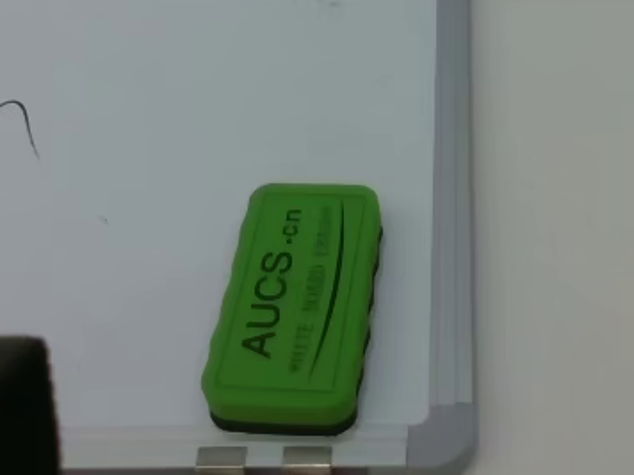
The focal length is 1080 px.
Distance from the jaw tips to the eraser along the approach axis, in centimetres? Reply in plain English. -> Depth-wise, along the approach, the eraser lies in front of the fingers by 26.3 cm.
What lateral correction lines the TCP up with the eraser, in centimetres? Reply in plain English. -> Compared with the fingertips, the eraser sits off to the side by 3.4 cm to the left.
